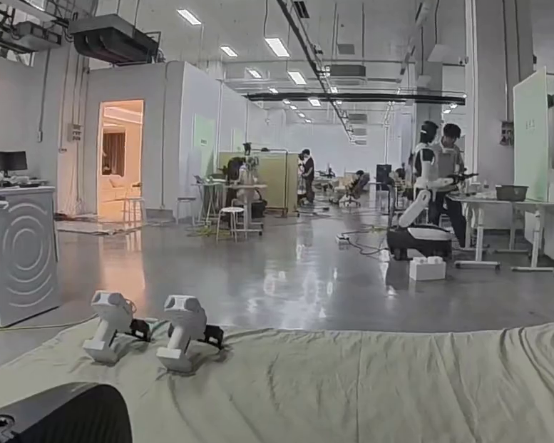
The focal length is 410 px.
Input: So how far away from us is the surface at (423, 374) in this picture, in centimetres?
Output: Approximately 89.3 centimetres
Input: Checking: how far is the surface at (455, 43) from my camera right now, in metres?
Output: Approximately 6.505 metres
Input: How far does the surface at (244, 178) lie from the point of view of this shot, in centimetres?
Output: Approximately 675.5 centimetres
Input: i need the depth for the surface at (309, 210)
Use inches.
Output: Approximately 300.1 inches
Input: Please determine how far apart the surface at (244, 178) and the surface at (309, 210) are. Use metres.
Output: Approximately 1.527 metres
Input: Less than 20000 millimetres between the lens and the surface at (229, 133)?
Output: Yes
